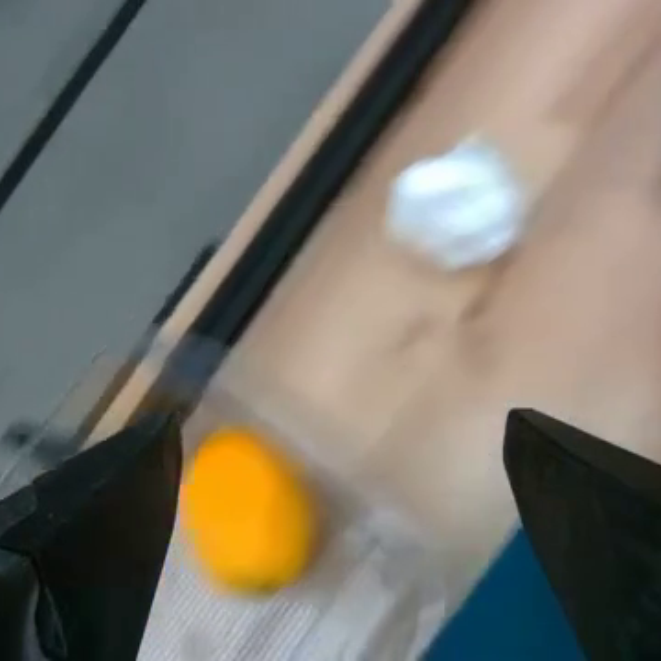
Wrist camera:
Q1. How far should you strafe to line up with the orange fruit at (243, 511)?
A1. left by 2.9 cm

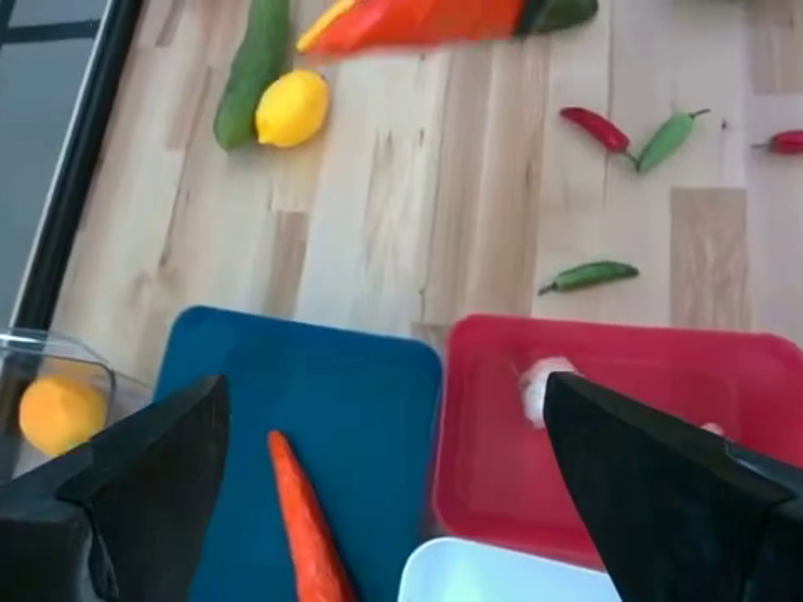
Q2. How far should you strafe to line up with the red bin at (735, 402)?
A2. right by 23.6 cm

